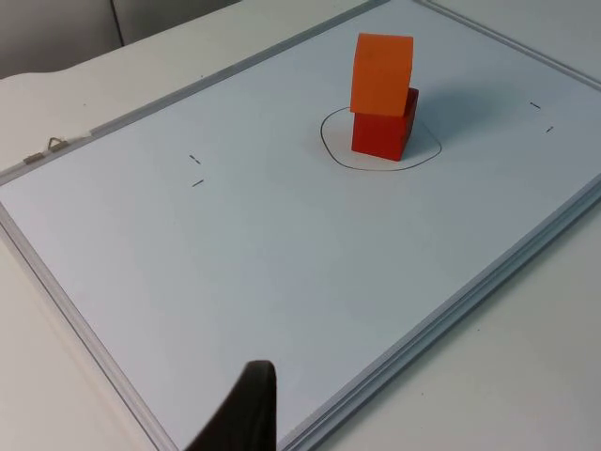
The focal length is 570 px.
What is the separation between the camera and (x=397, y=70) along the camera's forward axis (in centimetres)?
48.9

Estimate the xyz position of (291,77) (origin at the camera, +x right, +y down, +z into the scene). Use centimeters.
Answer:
(-1.4, -18.2, 66.2)

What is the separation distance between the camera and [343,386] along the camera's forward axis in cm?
41.3

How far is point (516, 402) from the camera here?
407 mm

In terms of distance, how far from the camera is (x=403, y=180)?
0.546 meters

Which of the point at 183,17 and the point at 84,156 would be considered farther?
the point at 183,17

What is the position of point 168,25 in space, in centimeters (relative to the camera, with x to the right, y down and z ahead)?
(-19.1, -29.7, 82.0)

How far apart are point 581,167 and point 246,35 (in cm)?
42.7

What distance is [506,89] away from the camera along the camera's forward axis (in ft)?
2.097

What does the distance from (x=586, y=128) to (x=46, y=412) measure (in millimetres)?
556

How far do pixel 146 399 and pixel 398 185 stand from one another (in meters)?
0.290

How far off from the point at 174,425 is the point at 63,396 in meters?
0.085

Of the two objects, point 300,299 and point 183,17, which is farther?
point 183,17

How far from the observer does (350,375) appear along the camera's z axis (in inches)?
16.45

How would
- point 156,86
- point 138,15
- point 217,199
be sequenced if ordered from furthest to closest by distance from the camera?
point 138,15
point 156,86
point 217,199

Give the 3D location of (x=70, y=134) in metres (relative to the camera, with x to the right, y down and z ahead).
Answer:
(-0.244, -0.106, 0.609)

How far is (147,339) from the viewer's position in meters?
0.439

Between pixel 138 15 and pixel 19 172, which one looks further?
pixel 138 15

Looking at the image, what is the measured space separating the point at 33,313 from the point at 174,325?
11.4 centimetres

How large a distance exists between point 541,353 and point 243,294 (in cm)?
23.1

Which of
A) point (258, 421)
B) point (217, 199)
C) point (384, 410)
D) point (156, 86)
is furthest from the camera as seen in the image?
point (156, 86)

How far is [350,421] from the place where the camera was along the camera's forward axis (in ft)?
1.309

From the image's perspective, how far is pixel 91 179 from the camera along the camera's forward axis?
0.555 m
